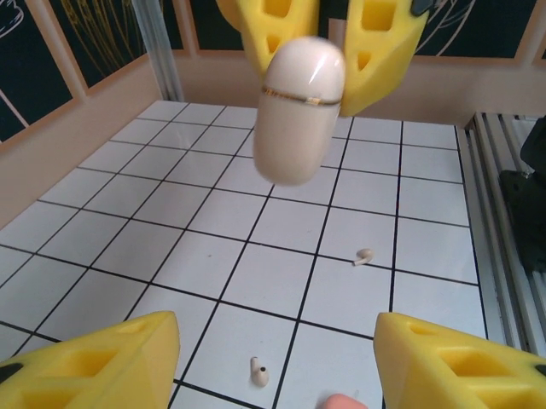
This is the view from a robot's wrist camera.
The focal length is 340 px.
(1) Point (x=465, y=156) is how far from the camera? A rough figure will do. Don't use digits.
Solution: Five hundred ninety-seven millimetres.
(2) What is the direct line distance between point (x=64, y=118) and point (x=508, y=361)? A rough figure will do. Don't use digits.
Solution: Seven hundred twenty-six millimetres.
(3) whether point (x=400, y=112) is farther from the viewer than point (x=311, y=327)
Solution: Yes.
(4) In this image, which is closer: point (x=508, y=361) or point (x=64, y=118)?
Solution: Point (x=508, y=361).
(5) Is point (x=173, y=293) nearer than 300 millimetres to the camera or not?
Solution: No.
